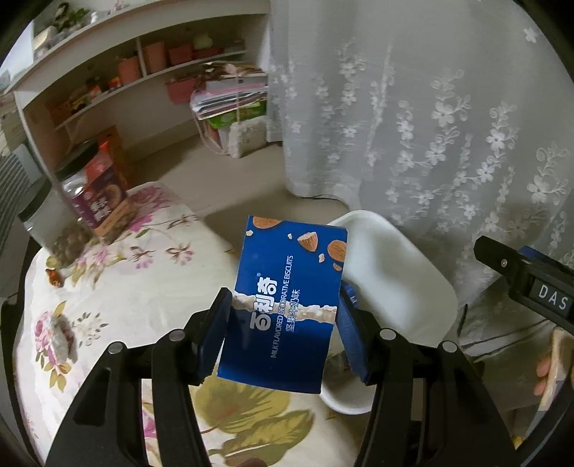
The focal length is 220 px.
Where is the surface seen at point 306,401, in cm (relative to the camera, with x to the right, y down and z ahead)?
(2.3, 16.3, 17.6)

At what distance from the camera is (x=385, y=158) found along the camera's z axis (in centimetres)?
38.6

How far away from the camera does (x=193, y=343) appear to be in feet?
0.231

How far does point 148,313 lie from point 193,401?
0.408ft

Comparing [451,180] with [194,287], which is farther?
[451,180]

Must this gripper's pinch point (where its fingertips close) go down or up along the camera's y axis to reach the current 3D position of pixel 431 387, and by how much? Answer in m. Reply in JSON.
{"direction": "down", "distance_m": 0.018}

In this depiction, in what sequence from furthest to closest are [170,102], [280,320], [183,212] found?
[170,102]
[183,212]
[280,320]

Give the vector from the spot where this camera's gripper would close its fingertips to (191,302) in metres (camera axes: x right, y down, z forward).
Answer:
(-0.112, 0.044, 0.115)

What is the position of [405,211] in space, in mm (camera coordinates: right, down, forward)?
(252, -54, 405)

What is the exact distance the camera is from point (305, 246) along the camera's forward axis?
11.2 centimetres

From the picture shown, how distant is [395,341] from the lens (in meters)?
0.069

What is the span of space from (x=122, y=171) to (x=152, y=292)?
30.41 inches

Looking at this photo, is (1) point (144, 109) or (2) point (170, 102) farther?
(2) point (170, 102)

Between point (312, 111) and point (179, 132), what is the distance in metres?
0.907

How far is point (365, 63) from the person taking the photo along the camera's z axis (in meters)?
0.341

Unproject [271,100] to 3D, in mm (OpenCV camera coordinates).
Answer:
(-46, -542, 758)

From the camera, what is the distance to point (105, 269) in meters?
0.268

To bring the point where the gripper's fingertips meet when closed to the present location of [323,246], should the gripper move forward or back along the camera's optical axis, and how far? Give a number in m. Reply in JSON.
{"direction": "back", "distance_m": 0.018}

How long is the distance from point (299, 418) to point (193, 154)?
1.085 metres

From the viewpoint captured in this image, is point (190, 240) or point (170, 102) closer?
point (190, 240)

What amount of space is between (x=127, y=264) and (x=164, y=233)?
0.080 m

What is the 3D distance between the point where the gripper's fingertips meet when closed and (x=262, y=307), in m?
0.027

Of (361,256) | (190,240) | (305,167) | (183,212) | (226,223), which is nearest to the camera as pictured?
(190,240)

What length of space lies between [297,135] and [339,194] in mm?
233

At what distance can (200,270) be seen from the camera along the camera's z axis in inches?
10.77

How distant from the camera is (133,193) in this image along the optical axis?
0.382 metres

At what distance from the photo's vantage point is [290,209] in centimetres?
69.8
